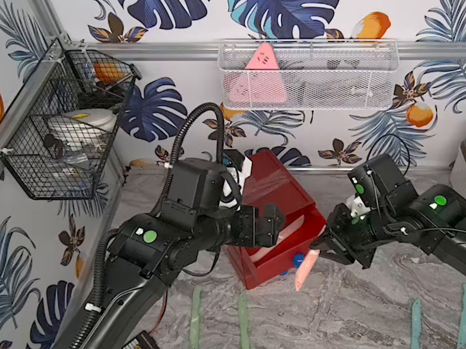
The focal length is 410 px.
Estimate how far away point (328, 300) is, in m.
0.970
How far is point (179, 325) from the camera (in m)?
0.927
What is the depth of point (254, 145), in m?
1.212
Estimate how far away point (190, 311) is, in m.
0.949
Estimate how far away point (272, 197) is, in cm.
88.5
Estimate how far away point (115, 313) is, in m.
0.432
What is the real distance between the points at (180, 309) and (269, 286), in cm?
21.5
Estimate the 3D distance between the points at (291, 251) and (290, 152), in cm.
50.8
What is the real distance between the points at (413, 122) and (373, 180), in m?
0.658
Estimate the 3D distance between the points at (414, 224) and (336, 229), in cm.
15.7
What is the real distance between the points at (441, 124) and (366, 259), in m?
0.652
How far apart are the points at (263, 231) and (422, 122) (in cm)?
72.3
